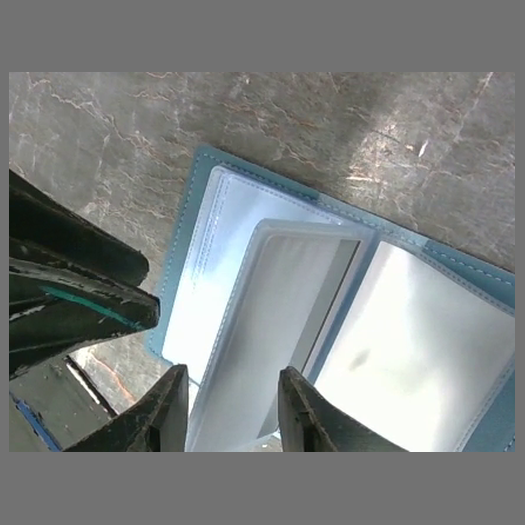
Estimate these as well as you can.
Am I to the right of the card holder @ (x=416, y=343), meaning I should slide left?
nope
